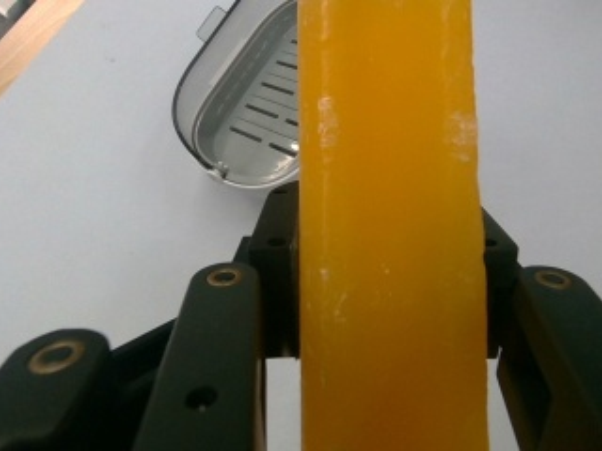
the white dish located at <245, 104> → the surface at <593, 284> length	8.7 inches
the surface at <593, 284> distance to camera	8.2 inches
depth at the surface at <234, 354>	2.3 inches
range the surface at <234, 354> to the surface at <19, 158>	12.0 inches
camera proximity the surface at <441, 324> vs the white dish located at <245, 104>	the surface at <441, 324>
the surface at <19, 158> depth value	11.7 inches
